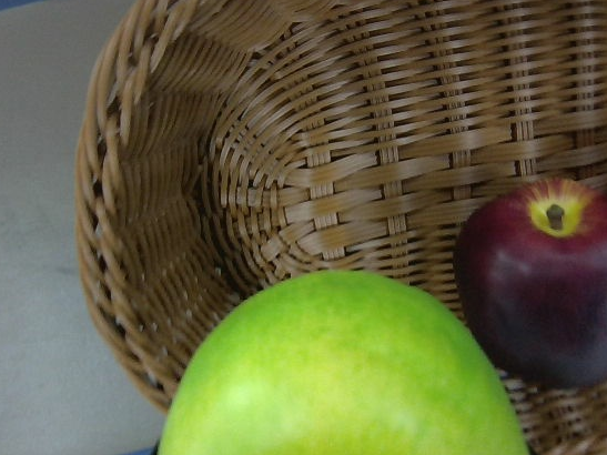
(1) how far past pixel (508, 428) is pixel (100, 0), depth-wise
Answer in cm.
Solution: 11.7
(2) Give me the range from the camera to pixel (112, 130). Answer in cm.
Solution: 17.1
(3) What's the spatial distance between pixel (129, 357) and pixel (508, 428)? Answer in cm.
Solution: 13.6
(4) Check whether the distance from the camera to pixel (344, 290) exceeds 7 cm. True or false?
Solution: true
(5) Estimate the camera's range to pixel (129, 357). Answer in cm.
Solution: 19.0
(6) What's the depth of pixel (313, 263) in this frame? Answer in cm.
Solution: 25.0
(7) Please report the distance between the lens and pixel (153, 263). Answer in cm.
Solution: 20.6
